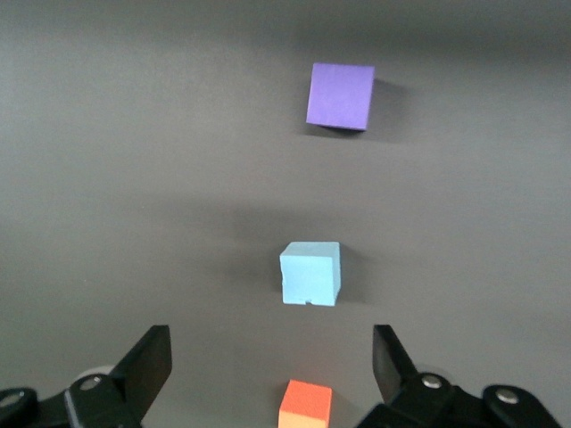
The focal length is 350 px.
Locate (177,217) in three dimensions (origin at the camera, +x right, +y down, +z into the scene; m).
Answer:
(-0.156, 0.002, 0.485)

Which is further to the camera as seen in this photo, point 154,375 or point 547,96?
point 547,96

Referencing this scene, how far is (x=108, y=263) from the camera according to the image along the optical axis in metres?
0.53

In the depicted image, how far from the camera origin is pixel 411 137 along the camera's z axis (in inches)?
15.46

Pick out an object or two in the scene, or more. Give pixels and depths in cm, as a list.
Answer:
- purple block [340, 96]: 34.7 cm
- orange block [306, 406]: 44.4 cm
- blue block [310, 274]: 38.3 cm

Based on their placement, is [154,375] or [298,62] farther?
[298,62]

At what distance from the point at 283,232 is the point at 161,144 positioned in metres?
0.21

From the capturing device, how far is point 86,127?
1.618ft

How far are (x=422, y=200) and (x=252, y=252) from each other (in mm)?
227

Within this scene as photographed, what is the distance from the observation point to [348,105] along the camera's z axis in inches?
13.65

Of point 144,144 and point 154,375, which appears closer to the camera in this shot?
point 154,375

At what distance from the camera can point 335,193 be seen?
0.43m

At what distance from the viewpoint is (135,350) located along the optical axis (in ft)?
0.42

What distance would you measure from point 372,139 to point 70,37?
43.4 cm

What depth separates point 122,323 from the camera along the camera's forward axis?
547 millimetres

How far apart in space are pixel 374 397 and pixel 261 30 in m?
0.49

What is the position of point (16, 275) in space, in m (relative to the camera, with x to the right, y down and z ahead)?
(-0.463, 0.104, 0.583)

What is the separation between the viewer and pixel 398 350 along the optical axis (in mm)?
124
